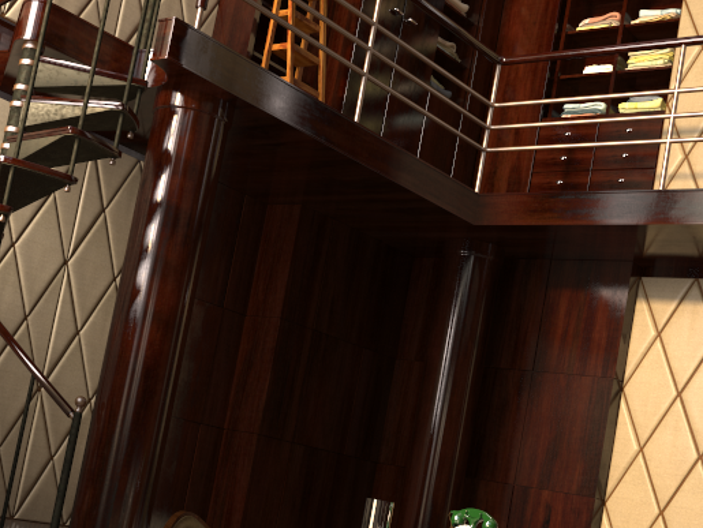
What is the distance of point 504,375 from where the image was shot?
657 centimetres

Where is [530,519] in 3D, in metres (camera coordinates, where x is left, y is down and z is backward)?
(-0.92, 1.31, -6.25)

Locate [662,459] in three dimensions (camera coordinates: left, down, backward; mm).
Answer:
(-1519, 960, -6027)

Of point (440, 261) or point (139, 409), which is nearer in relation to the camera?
point (139, 409)

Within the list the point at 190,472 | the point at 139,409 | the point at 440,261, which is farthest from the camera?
the point at 440,261

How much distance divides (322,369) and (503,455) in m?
1.06

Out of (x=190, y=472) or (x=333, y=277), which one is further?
(x=333, y=277)

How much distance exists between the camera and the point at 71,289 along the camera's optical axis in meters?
5.46

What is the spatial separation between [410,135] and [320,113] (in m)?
1.63

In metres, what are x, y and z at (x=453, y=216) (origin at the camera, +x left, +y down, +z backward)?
(-0.50, -0.23, -6.05)

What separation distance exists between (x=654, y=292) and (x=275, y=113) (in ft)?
7.86

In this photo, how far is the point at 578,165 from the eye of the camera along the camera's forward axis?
6833 mm

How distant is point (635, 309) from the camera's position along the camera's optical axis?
633cm

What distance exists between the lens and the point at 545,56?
20.4ft

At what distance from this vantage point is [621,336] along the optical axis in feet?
20.5

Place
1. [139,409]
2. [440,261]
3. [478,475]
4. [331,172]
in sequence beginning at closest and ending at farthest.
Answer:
[139,409], [331,172], [478,475], [440,261]

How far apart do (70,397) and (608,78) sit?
3557 mm

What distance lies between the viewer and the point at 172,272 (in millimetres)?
4678

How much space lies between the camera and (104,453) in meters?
4.53

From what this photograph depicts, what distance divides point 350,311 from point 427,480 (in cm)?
104

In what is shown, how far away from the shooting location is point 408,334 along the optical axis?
702 centimetres

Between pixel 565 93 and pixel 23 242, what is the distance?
11.3 ft
